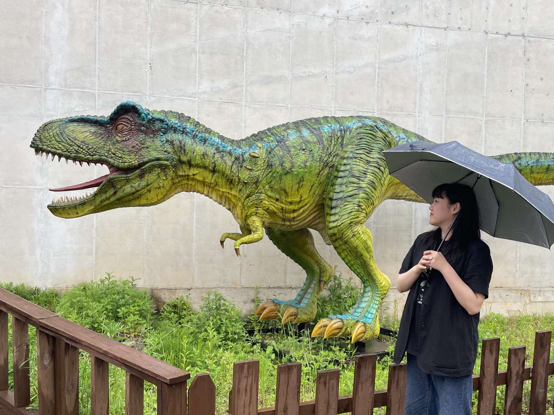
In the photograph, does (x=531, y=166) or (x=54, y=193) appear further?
(x=54, y=193)

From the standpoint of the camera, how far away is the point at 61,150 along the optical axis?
11.5 feet

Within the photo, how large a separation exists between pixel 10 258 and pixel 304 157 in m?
3.83

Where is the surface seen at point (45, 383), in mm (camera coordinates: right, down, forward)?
(-1315, 1003, 2762)

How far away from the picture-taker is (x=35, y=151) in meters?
3.52

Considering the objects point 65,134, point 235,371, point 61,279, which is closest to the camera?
point 235,371

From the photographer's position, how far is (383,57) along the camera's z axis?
6.42 meters

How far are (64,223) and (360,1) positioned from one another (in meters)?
4.63

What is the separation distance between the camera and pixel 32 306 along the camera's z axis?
119 inches

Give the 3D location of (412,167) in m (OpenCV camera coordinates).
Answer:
(0.72, -0.21, 2.57)

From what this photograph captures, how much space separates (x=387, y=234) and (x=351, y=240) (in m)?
2.45

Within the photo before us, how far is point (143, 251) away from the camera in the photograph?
596 cm

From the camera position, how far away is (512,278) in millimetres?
6736

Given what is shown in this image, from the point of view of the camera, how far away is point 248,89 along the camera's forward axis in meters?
6.15

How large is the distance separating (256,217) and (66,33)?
11.8 feet

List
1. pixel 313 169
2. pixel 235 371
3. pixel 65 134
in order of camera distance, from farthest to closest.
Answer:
1. pixel 313 169
2. pixel 65 134
3. pixel 235 371

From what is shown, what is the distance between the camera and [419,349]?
2.32 metres

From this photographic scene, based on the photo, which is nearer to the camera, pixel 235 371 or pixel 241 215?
pixel 235 371

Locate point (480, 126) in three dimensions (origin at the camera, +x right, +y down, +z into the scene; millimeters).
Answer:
(2787, -1112, 6657)

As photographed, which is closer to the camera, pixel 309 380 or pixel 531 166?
pixel 309 380

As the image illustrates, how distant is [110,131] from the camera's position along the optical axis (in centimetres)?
368

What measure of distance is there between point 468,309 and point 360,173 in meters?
2.18

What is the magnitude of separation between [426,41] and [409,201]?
7.08ft
